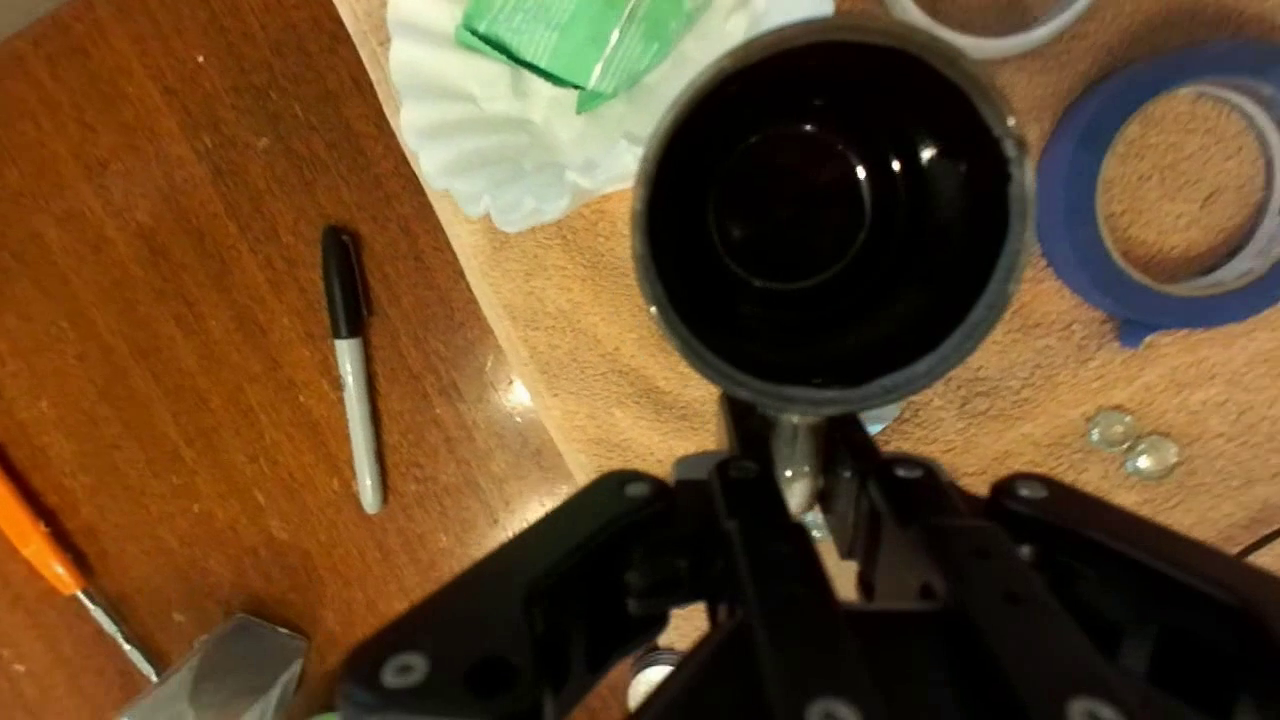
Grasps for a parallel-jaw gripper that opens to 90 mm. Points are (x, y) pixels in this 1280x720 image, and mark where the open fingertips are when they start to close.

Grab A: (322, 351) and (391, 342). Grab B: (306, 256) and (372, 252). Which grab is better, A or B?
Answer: A

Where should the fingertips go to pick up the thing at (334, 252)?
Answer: [[326, 377], [390, 373]]

